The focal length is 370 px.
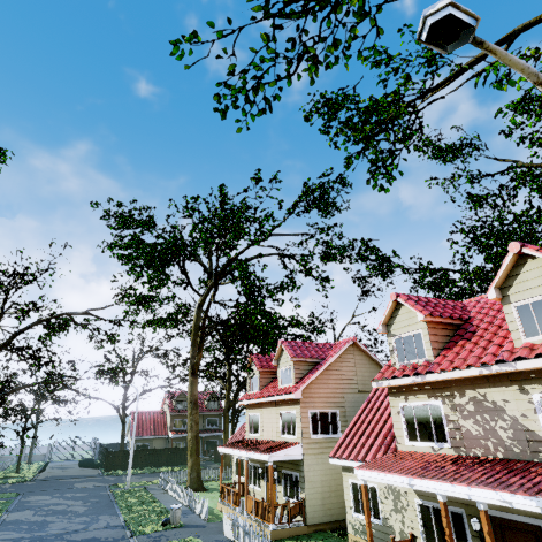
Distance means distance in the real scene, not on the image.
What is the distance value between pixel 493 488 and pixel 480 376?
3449mm

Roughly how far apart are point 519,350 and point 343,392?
13184 mm

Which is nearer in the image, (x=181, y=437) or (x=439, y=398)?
(x=439, y=398)

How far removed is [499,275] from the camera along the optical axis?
11066mm

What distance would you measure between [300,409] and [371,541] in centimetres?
852

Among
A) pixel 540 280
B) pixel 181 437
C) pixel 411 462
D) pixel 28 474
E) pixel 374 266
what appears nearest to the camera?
pixel 540 280

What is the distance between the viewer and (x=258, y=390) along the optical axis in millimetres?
26059

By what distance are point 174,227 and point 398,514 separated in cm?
2696

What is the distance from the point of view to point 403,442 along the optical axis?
14095mm

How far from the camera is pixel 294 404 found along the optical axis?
21514mm

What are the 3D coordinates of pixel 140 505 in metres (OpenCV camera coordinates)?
(-9.11, 16.25, 26.90)

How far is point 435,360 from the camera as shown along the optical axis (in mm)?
12994

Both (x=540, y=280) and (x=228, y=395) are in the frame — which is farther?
(x=228, y=395)

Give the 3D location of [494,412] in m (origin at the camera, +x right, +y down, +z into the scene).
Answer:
(6.47, 4.06, 11.17)

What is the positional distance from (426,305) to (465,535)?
7.04m

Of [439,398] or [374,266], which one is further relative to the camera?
[374,266]

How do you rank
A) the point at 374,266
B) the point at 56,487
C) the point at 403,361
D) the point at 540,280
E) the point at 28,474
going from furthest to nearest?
1. the point at 28,474
2. the point at 56,487
3. the point at 374,266
4. the point at 403,361
5. the point at 540,280

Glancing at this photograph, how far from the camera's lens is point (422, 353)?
13.8 meters

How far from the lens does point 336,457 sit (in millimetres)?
18215

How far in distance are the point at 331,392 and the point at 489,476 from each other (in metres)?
12.6

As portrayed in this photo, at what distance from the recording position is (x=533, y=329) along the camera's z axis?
1042 centimetres

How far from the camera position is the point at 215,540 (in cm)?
1865

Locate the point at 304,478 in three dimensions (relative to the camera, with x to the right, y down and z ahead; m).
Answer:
(1.68, 10.48, 19.72)
